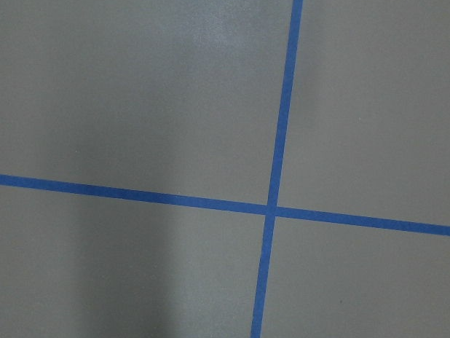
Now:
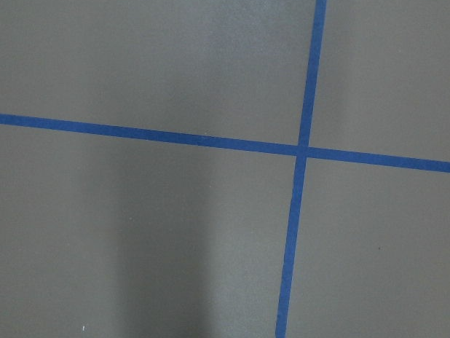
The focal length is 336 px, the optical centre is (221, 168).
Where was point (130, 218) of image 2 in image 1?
[102, 276]
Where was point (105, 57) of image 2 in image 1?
[79, 116]
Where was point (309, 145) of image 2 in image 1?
[278, 205]
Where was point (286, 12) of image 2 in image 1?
[257, 78]
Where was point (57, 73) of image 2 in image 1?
[28, 130]
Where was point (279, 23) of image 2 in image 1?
[250, 88]
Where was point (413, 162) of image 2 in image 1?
[373, 221]
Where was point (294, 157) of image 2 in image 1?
[263, 216]
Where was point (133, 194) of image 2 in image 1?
[105, 251]
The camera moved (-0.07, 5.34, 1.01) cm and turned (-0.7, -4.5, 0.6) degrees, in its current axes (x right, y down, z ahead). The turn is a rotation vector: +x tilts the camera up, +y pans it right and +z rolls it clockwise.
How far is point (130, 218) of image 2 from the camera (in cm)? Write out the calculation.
In image 1: (102, 276)
Lens distortion: small
With the camera's turn undone = (102, 276) rotated by (0.7, 4.5, -0.6) degrees = (132, 270)
Parallax in y = 270 − 218 = 52 px
Pixels from centre = 270 − 168 = 102 px
Depth = (focal length × move down − pixels from centre × move ahead) ÷ parallax = (336 × 5.34 − 102 × 1.01) ÷ 52 = (1794.24 − 103.02) ÷ 52 = 1691.22 ÷ 52 = 32.5 cm
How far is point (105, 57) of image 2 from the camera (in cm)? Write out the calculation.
In image 1: (79, 116)
Lens distortion: small
With the camera's turn undone = (79, 116) rotated by (0.7, 4.5, -0.6) degrees = (108, 115)
Parallax in y = 115 − 57 = 58 px
Pixels from centre = 115 − 168 = -53 px
Depth = (focal length × move down − pixels from centre × move ahead) ÷ parallax = (336 × 5.34 − (-53) × 1.01) ÷ 58 = (1794.24 − (-53.53)) ÷ 58 = 1847.77 ÷ 58 = 31.9 cm
